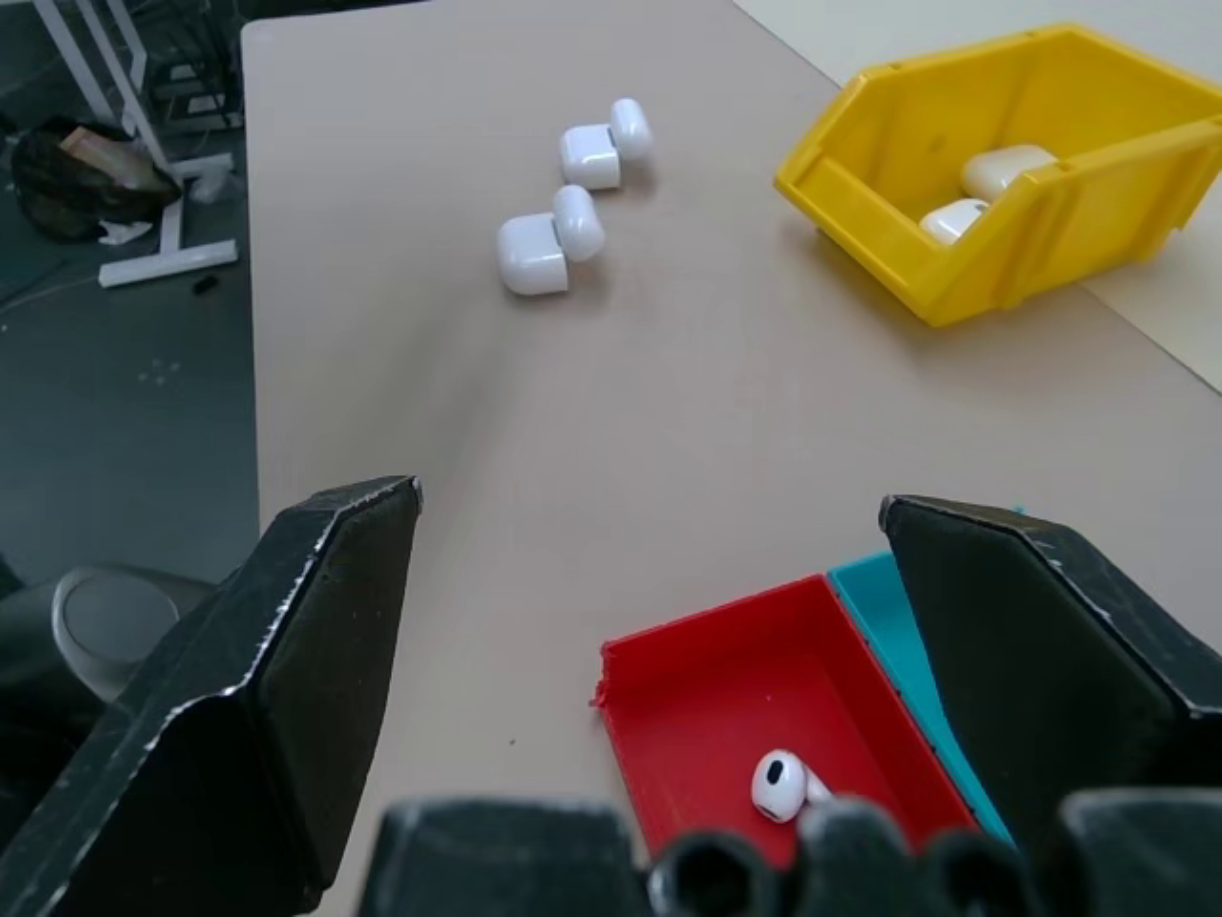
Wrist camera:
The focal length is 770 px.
Q1. What's the minimum gripper opening that fits around the earbud seen at (787, 784), in cm?
A1. 1.7 centimetres

Q2. What's the depth of the red tray seen at (753, 677) in this frame?
A) 23.0 centimetres B) 44.8 centimetres
A2. A

